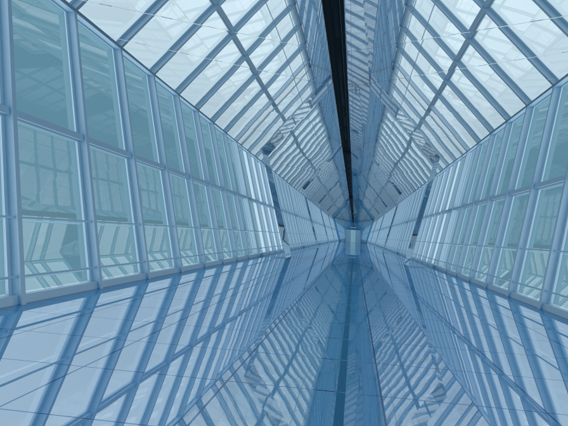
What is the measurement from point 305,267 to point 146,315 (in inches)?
427

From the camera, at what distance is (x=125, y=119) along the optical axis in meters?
10.9

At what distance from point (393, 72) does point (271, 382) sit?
21.1 ft

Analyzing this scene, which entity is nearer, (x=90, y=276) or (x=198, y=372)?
(x=198, y=372)

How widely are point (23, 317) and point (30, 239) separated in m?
32.1

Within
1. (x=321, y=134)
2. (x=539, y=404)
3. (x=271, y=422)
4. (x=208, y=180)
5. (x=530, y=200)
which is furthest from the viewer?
(x=208, y=180)

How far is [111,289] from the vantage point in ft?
28.6

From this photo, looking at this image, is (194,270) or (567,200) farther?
(194,270)

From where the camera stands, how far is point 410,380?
14.4ft

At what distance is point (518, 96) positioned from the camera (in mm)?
12463

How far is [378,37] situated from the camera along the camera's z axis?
7233 millimetres

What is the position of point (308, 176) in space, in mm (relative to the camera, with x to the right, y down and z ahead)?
(1363, -2015, 30795)

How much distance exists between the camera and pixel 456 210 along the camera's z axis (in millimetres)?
21516

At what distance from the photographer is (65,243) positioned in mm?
33284

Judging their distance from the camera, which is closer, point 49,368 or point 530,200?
point 49,368

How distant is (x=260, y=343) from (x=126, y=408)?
2.10 m

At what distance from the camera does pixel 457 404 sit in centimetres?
385

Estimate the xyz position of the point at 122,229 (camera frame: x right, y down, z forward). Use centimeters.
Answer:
(-869, 75, 3048)

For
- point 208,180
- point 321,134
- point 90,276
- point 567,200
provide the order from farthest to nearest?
1. point 208,180
2. point 321,134
3. point 567,200
4. point 90,276

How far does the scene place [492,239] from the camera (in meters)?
27.1

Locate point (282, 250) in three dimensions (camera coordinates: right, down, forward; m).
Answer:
(-0.06, 1.40, 22.97)

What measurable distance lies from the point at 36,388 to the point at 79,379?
0.29 meters

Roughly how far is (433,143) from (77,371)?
628 inches
